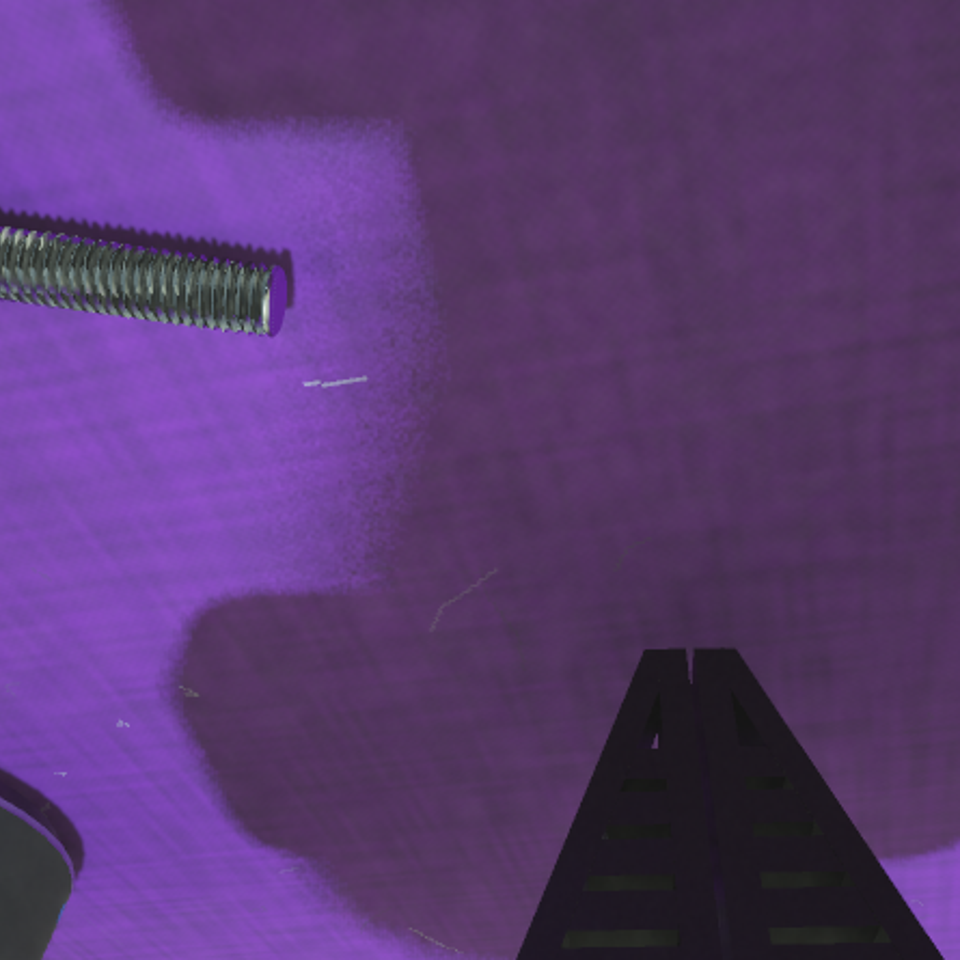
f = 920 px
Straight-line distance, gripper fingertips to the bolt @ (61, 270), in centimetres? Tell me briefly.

Straight-line range from the fingertips to the bolt @ (61, 270): 7.3 centimetres.

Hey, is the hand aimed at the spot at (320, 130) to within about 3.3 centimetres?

No

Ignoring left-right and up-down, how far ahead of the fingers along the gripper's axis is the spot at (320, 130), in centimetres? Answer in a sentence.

Along where the gripper points, the separation between its tips and the spot at (320, 130) is 0.6 centimetres.

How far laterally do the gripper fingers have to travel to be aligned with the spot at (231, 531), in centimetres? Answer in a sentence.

The off-center distance of the spot at (231, 531) from the gripper centerline is 5.0 centimetres left.

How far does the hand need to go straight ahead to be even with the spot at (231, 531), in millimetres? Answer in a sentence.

Projected onto the approach axis, the distance from the fingertips to the spot at (231, 531) comes to 7 millimetres.

